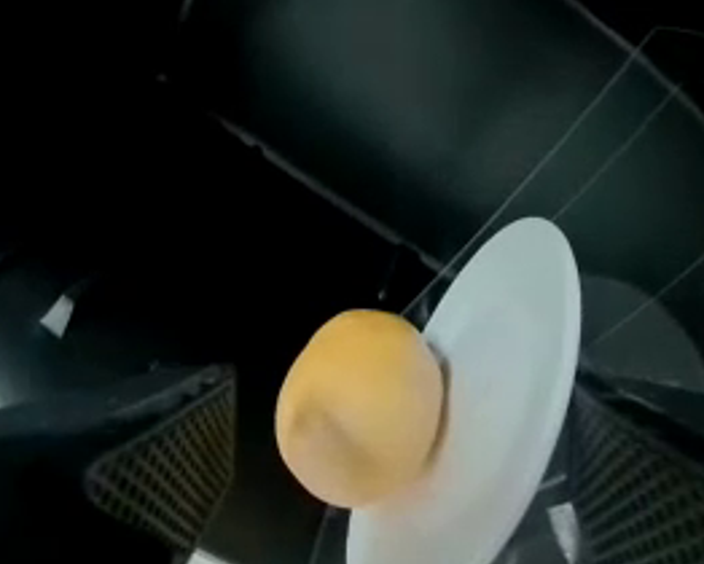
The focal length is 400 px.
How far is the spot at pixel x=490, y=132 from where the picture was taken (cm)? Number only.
32.2

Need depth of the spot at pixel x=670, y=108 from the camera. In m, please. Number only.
0.251

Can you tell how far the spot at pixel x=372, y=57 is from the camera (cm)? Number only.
31.1

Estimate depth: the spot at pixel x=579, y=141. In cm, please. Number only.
30.0

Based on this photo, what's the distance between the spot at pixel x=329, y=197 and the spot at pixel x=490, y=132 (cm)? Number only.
17.4

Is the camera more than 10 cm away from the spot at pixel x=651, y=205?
yep

